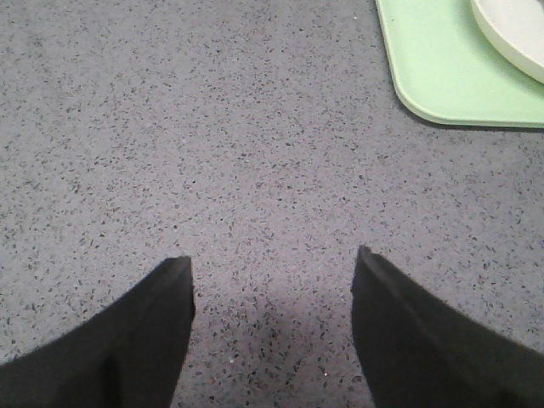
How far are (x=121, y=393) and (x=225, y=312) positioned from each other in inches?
5.92

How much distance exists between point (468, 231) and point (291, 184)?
0.113 m

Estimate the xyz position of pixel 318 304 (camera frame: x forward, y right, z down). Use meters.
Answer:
(0.227, 0.025, 0.065)

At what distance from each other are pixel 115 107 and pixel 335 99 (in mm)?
155

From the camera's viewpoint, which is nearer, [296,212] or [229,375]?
[229,375]

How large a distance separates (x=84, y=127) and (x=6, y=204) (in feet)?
0.217

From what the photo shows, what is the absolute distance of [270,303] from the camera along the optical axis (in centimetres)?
22.5

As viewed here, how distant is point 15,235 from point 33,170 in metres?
0.043

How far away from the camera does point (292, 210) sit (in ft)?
0.839

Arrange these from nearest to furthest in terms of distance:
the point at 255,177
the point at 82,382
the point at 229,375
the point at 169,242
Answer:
the point at 82,382 → the point at 229,375 → the point at 169,242 → the point at 255,177

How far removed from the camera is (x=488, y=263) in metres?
0.249

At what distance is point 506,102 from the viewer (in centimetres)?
31.6

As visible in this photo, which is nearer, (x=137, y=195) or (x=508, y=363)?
(x=508, y=363)

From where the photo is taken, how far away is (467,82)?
324 millimetres

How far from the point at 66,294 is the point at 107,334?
0.545 feet

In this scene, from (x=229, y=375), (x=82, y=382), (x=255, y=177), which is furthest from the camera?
(x=255, y=177)

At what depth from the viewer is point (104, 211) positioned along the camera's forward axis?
9.67 inches

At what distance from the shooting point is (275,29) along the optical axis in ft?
1.117

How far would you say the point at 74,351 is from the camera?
0.231 feet

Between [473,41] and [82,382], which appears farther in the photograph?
[473,41]

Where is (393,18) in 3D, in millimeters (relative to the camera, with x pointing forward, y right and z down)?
(357, 102, -142)

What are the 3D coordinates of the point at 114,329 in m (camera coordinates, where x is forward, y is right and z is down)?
(0.078, -0.029, 0.027)

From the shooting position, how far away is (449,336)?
7.4cm
